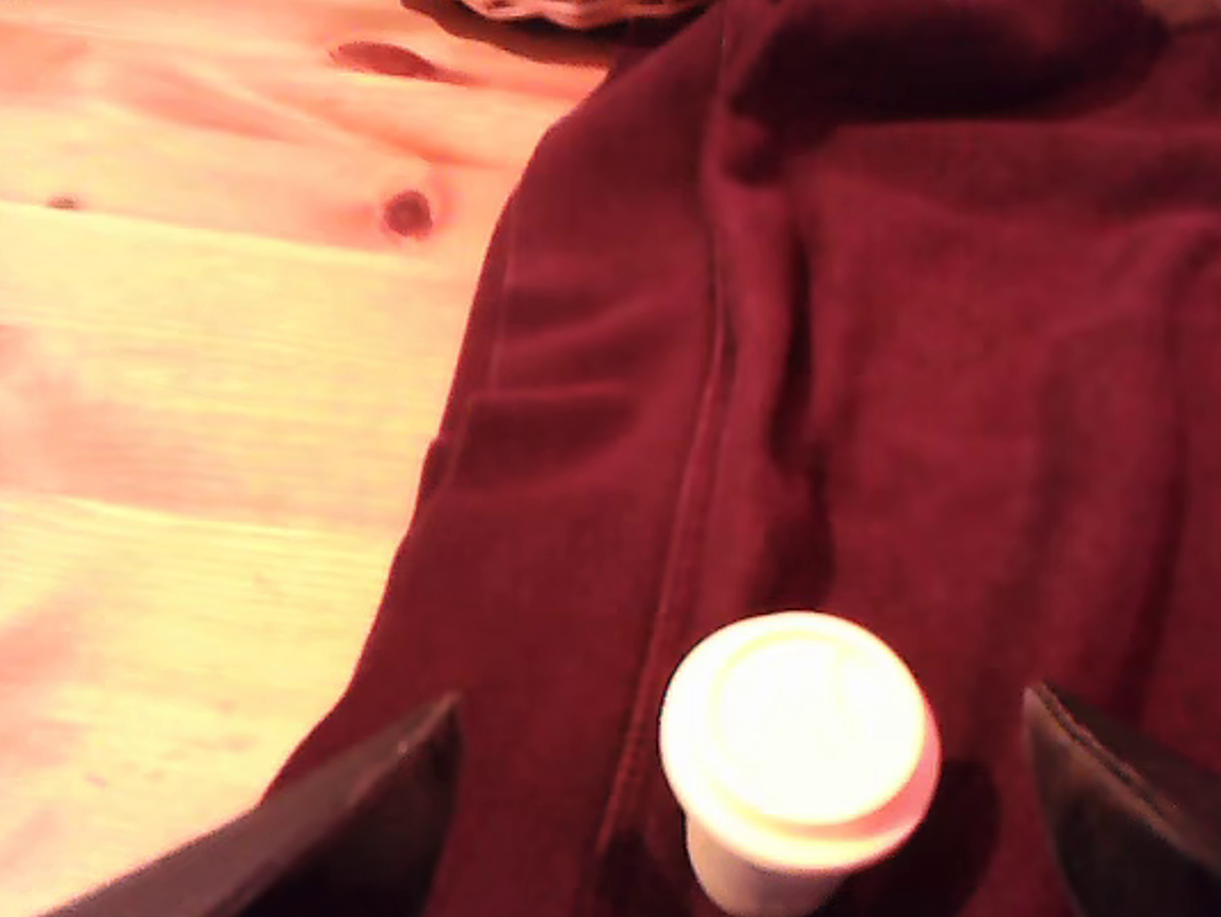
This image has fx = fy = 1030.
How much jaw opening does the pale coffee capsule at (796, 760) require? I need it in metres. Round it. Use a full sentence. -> A gripper closing on the pale coffee capsule at (796, 760) needs an opening of about 0.04 m.
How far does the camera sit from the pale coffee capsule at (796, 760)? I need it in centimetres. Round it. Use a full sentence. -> In this image, the depth of the pale coffee capsule at (796, 760) is roughly 13 cm.
